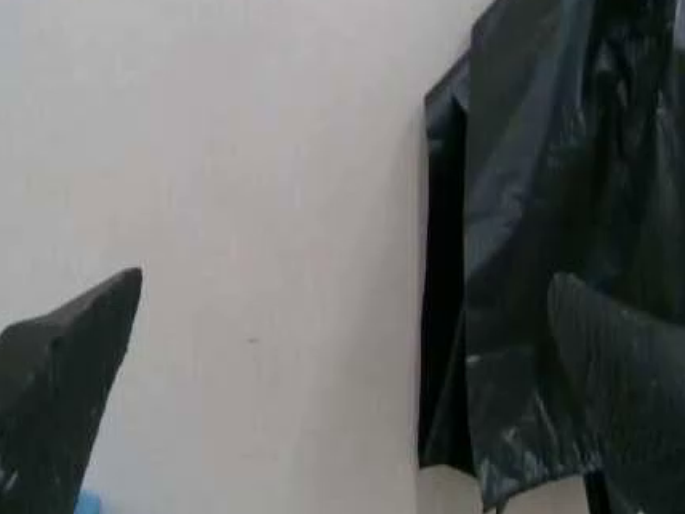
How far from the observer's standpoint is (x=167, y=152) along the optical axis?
0.526m

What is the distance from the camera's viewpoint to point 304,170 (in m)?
0.530

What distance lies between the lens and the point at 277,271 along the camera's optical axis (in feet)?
1.779

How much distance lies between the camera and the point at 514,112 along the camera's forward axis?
427 millimetres

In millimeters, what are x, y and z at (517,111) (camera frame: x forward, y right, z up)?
(426, 137, 85)

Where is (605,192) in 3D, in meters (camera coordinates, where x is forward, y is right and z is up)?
(0.432, 0.208, 0.037)

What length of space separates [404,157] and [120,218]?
0.297m

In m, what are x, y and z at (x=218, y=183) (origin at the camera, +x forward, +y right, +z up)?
(0.531, -0.128, 0.056)

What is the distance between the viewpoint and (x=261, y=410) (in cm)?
56.1

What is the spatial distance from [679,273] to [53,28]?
591 mm

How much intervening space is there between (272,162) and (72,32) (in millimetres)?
226

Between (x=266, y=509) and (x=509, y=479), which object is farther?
(x=266, y=509)

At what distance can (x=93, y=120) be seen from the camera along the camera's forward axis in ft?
1.717

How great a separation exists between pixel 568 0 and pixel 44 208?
0.517 m

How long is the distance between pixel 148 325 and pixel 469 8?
1.328 ft

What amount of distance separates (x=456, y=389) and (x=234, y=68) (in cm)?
31.8

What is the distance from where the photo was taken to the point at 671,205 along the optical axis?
0.419m

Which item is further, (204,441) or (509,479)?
(204,441)

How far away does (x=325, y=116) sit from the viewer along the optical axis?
0.524 m

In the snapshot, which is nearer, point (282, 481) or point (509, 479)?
point (509, 479)

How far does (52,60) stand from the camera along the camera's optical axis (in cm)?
51.7
